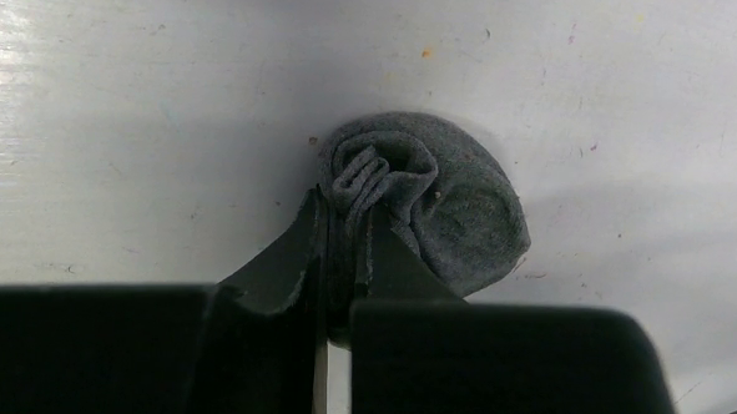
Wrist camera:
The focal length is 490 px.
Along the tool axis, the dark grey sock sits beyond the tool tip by 7 millimeters.
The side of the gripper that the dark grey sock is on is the right.
